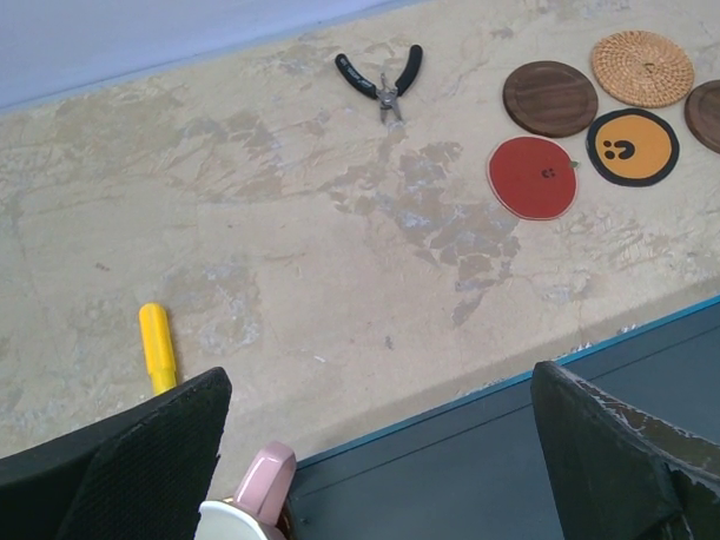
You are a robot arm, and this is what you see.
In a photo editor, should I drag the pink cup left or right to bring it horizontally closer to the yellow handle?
left
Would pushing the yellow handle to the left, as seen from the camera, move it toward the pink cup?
no
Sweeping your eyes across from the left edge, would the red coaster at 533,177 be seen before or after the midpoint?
after
